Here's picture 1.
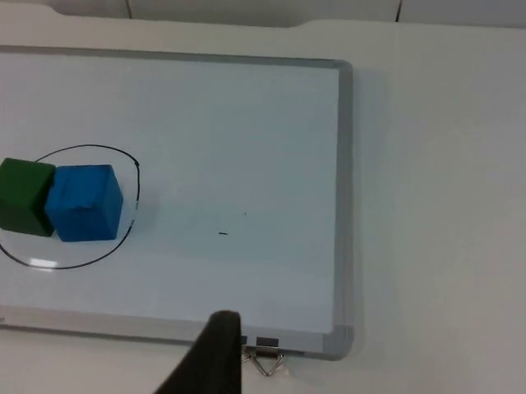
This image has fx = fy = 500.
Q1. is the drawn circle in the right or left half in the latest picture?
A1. left

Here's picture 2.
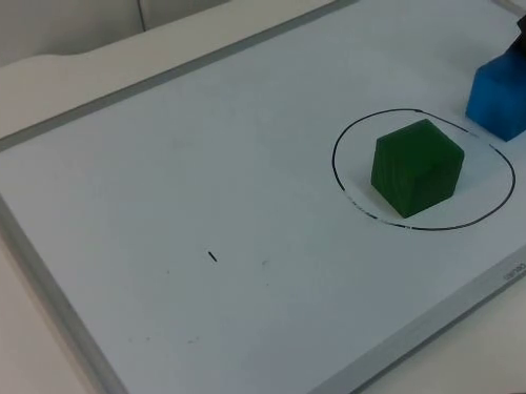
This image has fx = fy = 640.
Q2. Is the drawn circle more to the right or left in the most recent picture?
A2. right

